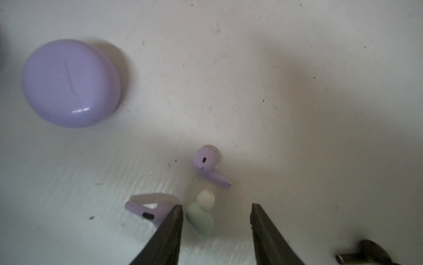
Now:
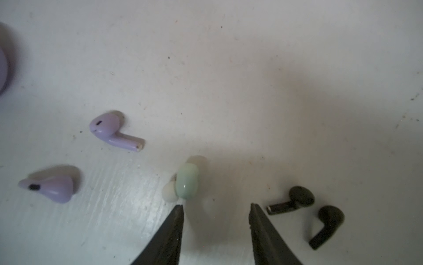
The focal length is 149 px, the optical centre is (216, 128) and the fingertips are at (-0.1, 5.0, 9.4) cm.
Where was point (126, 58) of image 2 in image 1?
[225, 96]
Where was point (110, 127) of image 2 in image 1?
[211, 164]
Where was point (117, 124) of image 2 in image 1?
[215, 160]
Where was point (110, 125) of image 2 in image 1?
[211, 163]
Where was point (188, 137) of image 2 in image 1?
[272, 178]
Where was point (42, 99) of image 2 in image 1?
[144, 125]
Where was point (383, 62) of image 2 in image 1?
out of view
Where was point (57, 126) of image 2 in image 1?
[155, 152]
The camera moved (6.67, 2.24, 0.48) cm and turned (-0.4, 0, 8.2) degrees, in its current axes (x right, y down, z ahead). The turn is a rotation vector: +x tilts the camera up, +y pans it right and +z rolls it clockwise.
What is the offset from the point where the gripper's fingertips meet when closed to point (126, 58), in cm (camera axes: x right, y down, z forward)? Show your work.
Match in image 1: (225, 96)
Lens distortion: small
Without the rotation = (225, 96) rotated by (0.4, 0, -8.2) degrees = (220, 94)
Parallax in x = 220 - 126 = 94 px
Pixels from centre = 220 - 216 = 4 px
Depth = (focal length * move right - pixels from centre * move ahead) / parallax = (149 * 6.67 - 4 * 0.48) / 94 = (993.83 - 1.92) / 94 = 991.91 / 94 = 10.6 cm
Right of the camera ~ -6.5 cm
Down from the camera ~ -4.7 cm
Offset = (right, down, depth) - fingertips = (-6.5, -4.7, 10.6) - (-0.1, 5.0, 9.4) = (-6.4, -9.7, 1.2) cm
Would closing now pinch that exact spot? no
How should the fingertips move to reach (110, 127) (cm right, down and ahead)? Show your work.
Match in image 1: (211, 164)
Lens distortion: small
Without the rotation = (211, 164) rotated by (0.4, 0, -8.2) degrees = (216, 163)
Parallax in x = 216 - 110 = 106 px
Pixels from centre = 216 - 216 = 0 px
Depth = (focal length * move right - pixels from centre * move ahead) / parallax = (149 * 6.67 - 0 * 0.48) / 106 = (993.83 - 0) / 106 = 993.83 / 106 = 9.4 cm
Right of the camera = (x - centre x) * depth / focal length = (110 - 216) * 9.4 / 149 = -6.7 cm
Down from the camera = (y - centre y) * depth / focal length = (127 - 128) * 9.4 / 149 = -0.1 cm
Offset = (right, down, depth) - fingertips = (-6.7, -0.1, 9.4) - (-0.1, 5.0, 9.4) = (-6.6, -5.1, 0.0) cm
Would closing now pinch that exact spot? no
